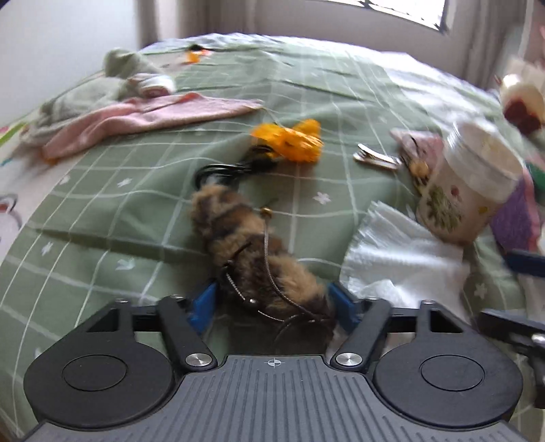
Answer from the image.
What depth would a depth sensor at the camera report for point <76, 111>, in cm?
The range from the camera to point <76, 111> is 29.3 centimetres.
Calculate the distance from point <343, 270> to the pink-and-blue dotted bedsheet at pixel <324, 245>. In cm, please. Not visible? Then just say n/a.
n/a
